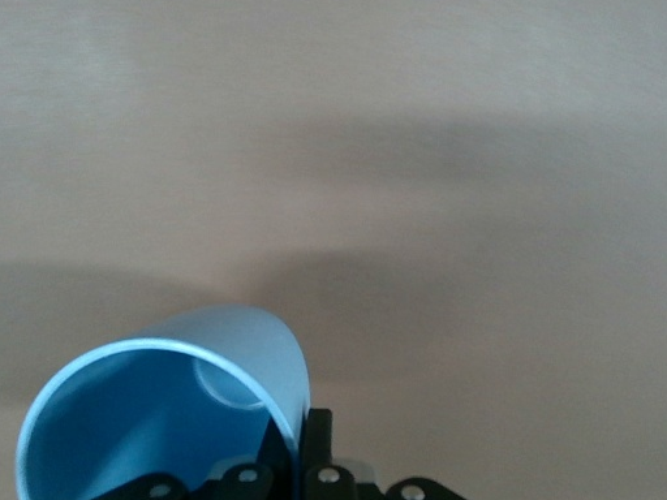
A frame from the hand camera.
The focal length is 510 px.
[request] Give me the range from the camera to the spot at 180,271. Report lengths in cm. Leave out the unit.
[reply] 26.2
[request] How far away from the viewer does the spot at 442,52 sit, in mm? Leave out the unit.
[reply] 256
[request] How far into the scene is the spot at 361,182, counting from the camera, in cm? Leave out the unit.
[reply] 26.7
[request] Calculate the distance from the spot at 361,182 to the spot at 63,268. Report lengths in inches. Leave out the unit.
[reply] 6.2
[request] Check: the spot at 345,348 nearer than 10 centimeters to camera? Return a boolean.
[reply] False
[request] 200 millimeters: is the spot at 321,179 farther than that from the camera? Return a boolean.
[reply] True
